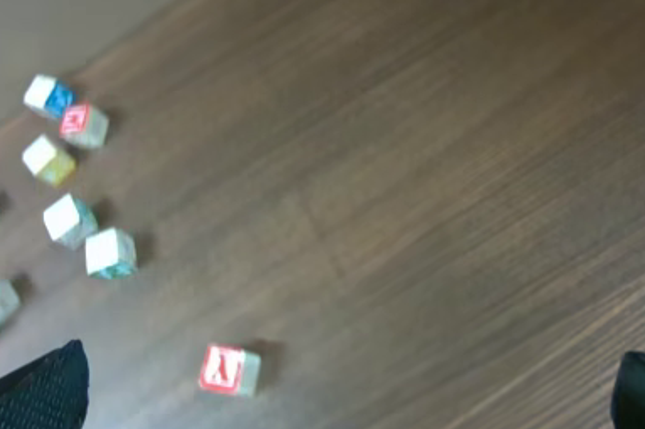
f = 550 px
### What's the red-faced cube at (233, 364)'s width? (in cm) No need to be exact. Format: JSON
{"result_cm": 4}

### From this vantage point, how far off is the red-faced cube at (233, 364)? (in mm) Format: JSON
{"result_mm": 388}

